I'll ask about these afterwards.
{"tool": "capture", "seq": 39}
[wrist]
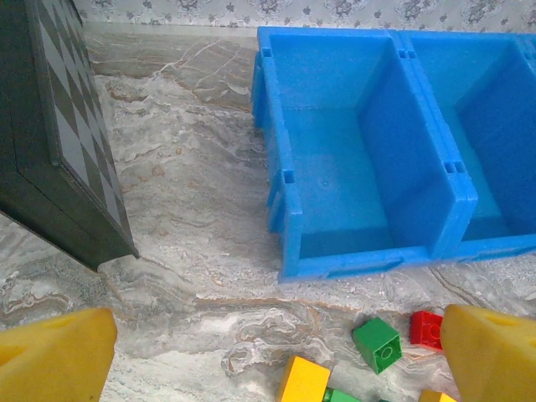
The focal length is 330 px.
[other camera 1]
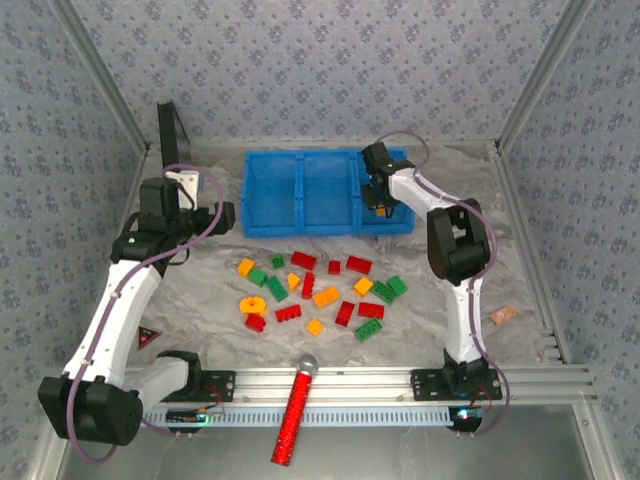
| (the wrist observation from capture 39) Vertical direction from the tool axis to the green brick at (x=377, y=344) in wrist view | Down |
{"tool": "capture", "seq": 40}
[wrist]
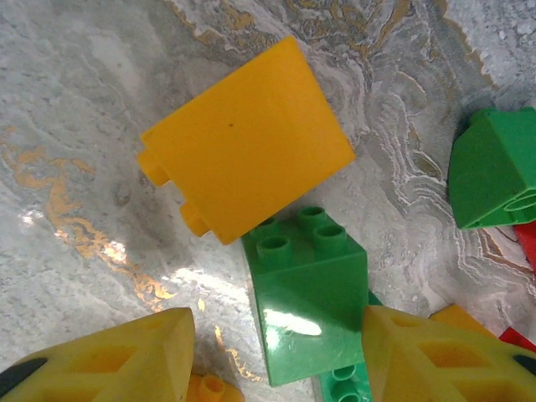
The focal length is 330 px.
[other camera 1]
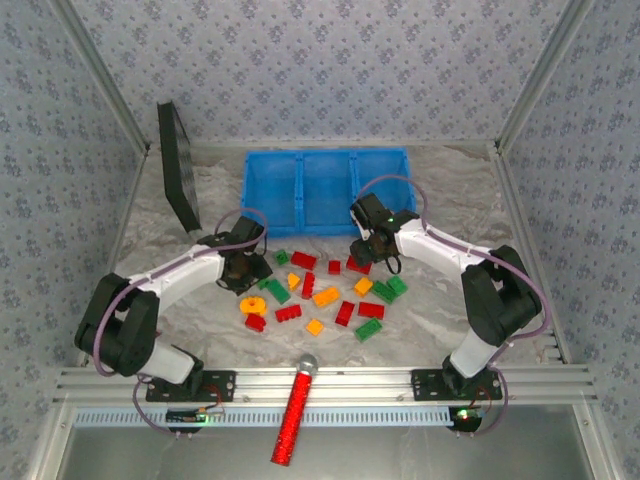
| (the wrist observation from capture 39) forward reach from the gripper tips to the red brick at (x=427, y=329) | 6 inches |
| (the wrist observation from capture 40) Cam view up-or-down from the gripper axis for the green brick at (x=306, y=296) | Up |
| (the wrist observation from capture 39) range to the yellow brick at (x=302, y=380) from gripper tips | 8 inches |
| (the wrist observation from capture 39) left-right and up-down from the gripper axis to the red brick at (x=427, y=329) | 6 inches to the right / 7 inches down |
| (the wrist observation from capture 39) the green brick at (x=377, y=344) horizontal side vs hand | Right |
